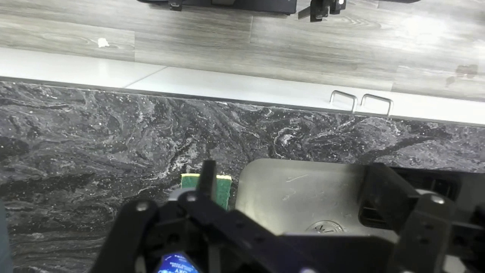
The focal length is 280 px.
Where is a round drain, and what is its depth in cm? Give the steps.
Location: (326, 226)
Edges: (309, 227), (341, 227)
Size in pixels = 341 - 309 = 32 px
Real size ≈ 8.7 cm
Distance from the camera = focal length × real size / size in pixels = 280 × 8.7 / 32 = 76.1 cm
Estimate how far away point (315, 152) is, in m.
0.476
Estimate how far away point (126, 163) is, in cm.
43.6
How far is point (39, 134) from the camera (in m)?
0.404
